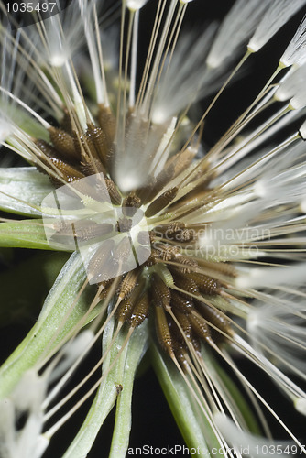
Prompt: Please tell me the depth of the brown achene cluster as seen from the camera.
Response: about 53 millimetres

Prompt: What's the camera depth reading for the brown seed at 163,331?
Response: about 52 millimetres

Prompt: Tell me the distance from the viewpoint to the surface at 16,47.
Response: about 56 millimetres

Prompt: Find the distance between the brown seed at 163,331 and the surface at 12,82.
Response: about 19 millimetres

Prompt: Tell me the distance from the viewpoint to the surface at 12,82.
Response: about 56 millimetres

Prompt: I'd like to know the distance between the brown achene cluster at 168,241 and the surface at 193,260.
Response: about 2 millimetres

